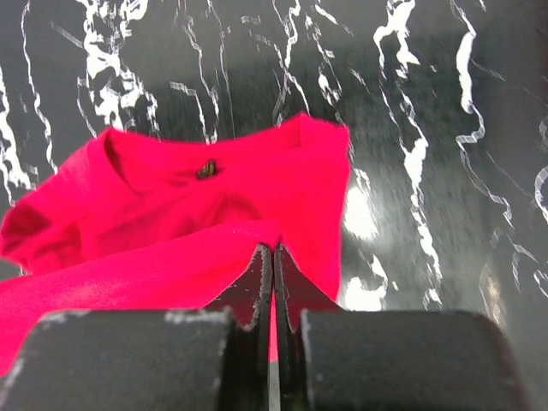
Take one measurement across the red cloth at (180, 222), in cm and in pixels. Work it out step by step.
True size ≈ 26.2 cm
Opposite edges: (13, 261), (346, 185)
Apparent size = sqrt((346 - 13)^2 + (261 - 185)^2) = 342 px
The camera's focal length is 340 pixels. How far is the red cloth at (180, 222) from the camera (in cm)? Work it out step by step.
Distance from the camera = focal length * true size / apparent size = 340 * 26.2 / 342 = 26.0 cm
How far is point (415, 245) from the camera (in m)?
0.241
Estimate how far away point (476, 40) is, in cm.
21.6
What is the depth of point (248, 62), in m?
0.239
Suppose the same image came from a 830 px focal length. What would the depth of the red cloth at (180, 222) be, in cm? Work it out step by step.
Distance from the camera = focal length * true size / apparent size = 830 * 26.2 / 342 = 63.6 cm
